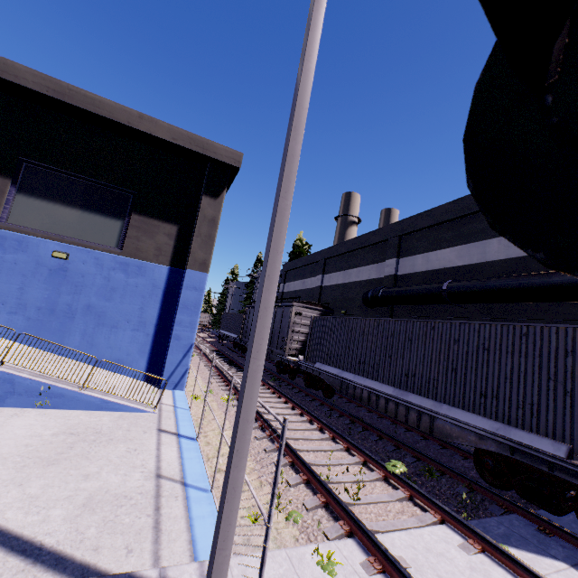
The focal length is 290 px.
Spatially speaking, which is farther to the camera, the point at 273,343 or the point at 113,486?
the point at 273,343

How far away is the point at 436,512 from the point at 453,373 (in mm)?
3691

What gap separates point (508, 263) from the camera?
11961 mm

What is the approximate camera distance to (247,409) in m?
3.22

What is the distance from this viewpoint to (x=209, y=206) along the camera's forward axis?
12969 millimetres

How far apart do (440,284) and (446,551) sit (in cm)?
1057

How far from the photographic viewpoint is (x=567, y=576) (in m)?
4.50

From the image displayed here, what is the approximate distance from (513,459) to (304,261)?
965 inches

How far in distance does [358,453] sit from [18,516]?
695 cm

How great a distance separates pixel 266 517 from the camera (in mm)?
3215

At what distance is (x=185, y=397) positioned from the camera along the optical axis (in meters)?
11.1

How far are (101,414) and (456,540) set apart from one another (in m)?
8.70

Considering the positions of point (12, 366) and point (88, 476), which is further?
point (12, 366)

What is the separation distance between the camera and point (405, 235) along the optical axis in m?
17.8

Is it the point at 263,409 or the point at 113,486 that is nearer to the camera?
the point at 113,486

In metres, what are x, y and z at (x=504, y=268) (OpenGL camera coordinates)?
(9.00, 0.85, -12.08)

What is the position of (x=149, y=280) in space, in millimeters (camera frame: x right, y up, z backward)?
(-5907, 363, -12234)

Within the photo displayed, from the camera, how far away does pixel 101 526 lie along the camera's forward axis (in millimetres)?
4078

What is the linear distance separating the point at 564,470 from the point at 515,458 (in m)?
0.87

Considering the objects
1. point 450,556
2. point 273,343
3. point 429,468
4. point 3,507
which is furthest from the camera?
point 273,343

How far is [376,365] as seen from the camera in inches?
435

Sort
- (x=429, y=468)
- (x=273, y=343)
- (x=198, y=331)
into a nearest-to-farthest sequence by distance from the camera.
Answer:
(x=429, y=468) < (x=273, y=343) < (x=198, y=331)

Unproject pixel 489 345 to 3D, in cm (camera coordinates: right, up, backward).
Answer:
(518, -146, -746)
